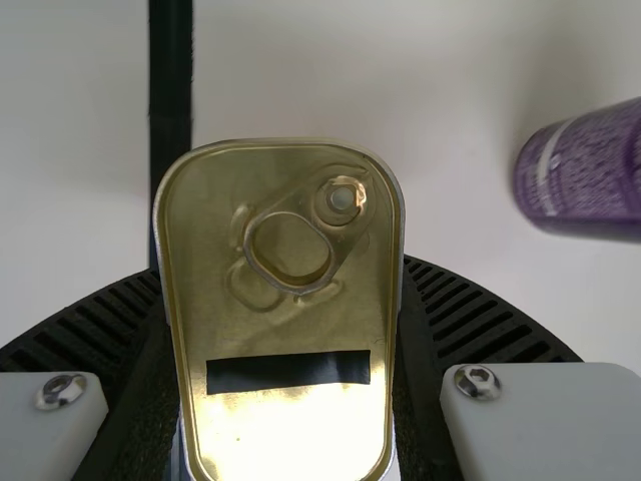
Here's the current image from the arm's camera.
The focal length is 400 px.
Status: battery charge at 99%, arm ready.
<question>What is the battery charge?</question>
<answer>The battery charge is 99%.</answer>
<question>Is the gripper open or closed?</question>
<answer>The gripper is open, with its jaws apart on either side of the tin.</answer>
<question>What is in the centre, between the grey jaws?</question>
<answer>Tin</answer>
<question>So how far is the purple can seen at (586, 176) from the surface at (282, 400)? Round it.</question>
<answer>0.14 m</answer>
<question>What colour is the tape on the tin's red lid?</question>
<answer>The lid is gold; the tape is black.</answer>
